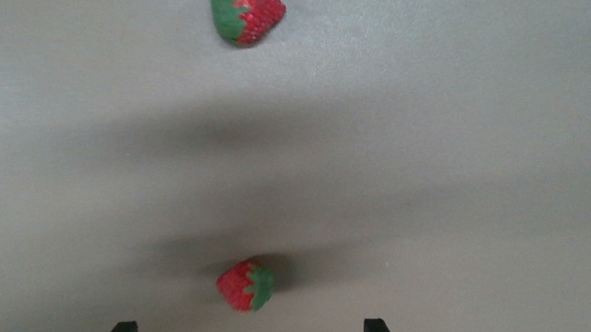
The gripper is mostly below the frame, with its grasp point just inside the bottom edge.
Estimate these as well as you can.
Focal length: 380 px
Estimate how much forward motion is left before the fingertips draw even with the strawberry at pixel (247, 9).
5.0 centimeters

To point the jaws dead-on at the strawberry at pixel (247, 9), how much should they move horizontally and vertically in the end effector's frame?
0.4 centimeters left, 14.7 centimeters up

